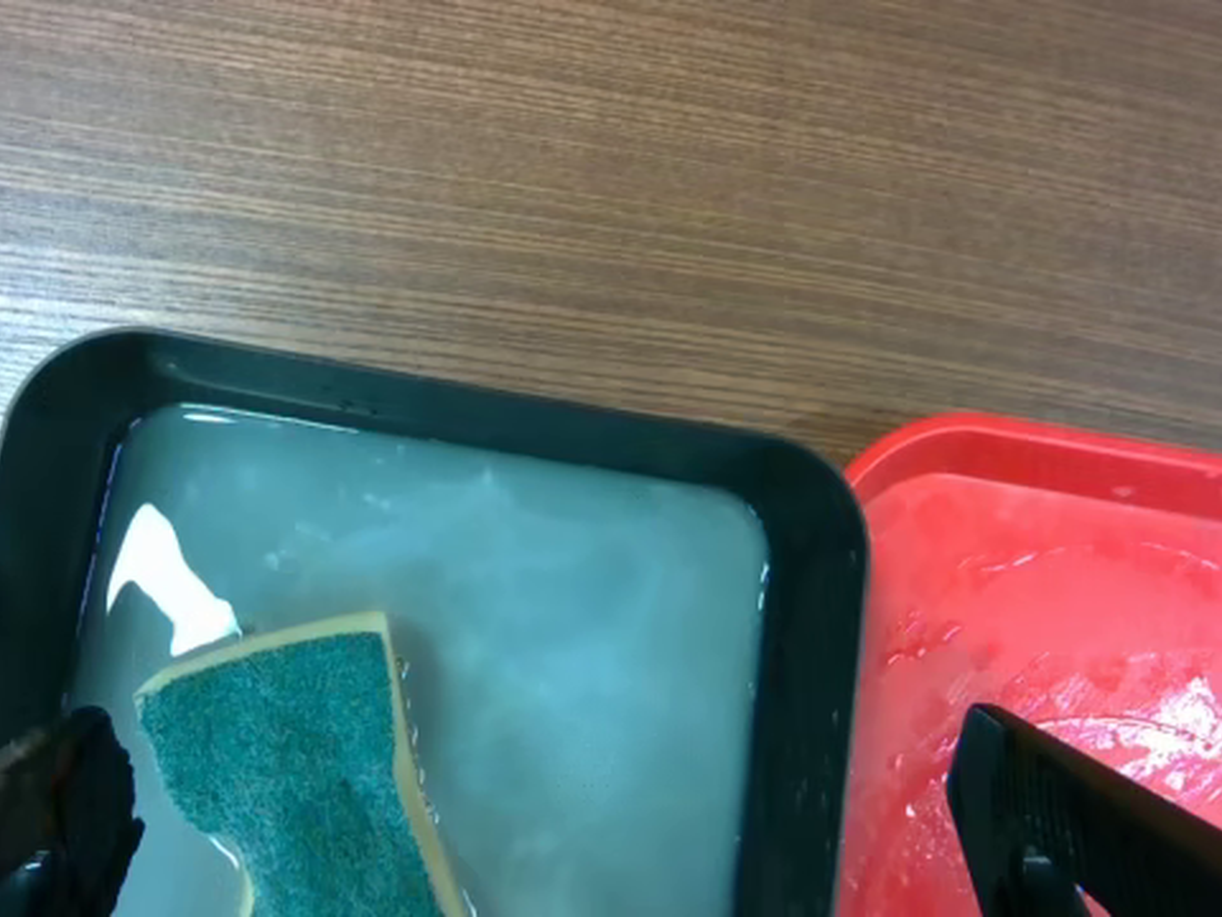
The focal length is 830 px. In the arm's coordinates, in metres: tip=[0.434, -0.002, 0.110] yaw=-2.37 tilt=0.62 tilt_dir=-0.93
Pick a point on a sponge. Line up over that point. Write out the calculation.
Sponge: pixel (271, 717)
Going straight down, the gripper lands at: (493, 665)
Offset right in the picture ≈ -0.048 m
Offset up in the picture ≈ -0.009 m
Picture right, in the arm's axes = (cos(yaw), sin(yaw)) = (cos(-2.37), sin(-2.37)) = (-0.717, -0.697)
Picture up, in the arm's axes = (-sin(yaw), cos(yaw)) = (0.697, -0.717)
Move = offset right × picture right + offset up × picture up = -0.048 × (-0.717, -0.697) + (-0.009) × (0.697, -0.717) = (0.028, 0.040) m
New position = tip + move = (0.434, -0.002) + (0.028, 0.040) = (0.462, 0.038) m
Length of the move = √(0.028² + 0.040²) = 0.049 m
Lined up before the move (within 0.02 m)? 0.049 ≥ 0.02, so no
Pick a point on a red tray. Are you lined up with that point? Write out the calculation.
Red tray: pixel (1113, 589)
Going straight down, the gripper lands at: (493, 665)
Offset right in the picture ≈ 0.174 m
Offset up in the picture ≈ 0.020 m
Picture right, in the arm's axes = (cos(yaw), sin(yaw)) = (cos(-2.37), sin(-2.37)) = (-0.717, -0.697)
Picture up, in the arm's axes = (-sin(yaw), cos(yaw)) = (0.697, -0.717)
Move = offset right × picture right + offset up × picture up = 0.174 × (-0.717, -0.697) + 0.020 × (0.697, -0.717) = (-0.111, -0.136) m
New position = tip + move = (0.434, -0.002) + (-0.111, -0.136) = (0.323, -0.138) m
Length of the move = √((-0.111)² + (-0.136)²) = 0.176 m
Lined up (within 0.02 m)? 0.176 ≥ 0.02, so no
